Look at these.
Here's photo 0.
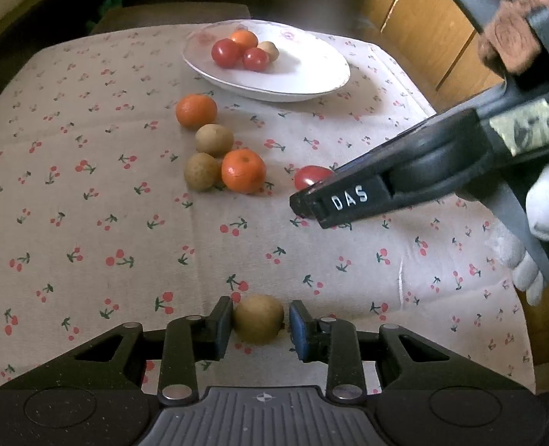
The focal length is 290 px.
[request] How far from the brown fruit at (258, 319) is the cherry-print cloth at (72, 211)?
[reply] 154 millimeters
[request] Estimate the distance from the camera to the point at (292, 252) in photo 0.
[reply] 200 millimeters
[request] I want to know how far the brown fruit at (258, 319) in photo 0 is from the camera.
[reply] 140 millimeters
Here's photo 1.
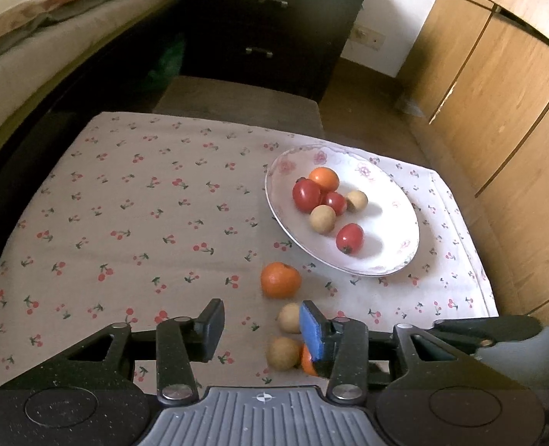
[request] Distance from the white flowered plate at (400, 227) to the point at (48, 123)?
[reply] 453 millimeters
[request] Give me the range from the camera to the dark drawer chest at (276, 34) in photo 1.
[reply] 831 millimeters
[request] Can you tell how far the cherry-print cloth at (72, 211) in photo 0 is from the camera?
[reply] 173 millimeters
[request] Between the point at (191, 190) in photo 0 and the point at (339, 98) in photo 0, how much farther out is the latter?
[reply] 104 millimeters
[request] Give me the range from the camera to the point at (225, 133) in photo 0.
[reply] 213 millimeters
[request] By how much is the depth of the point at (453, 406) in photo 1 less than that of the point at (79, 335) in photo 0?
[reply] 90 millimeters
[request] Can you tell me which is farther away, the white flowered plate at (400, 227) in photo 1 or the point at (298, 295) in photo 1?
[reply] The white flowered plate at (400, 227) in photo 1
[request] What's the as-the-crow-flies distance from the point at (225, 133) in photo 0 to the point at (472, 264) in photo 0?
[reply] 257 millimeters
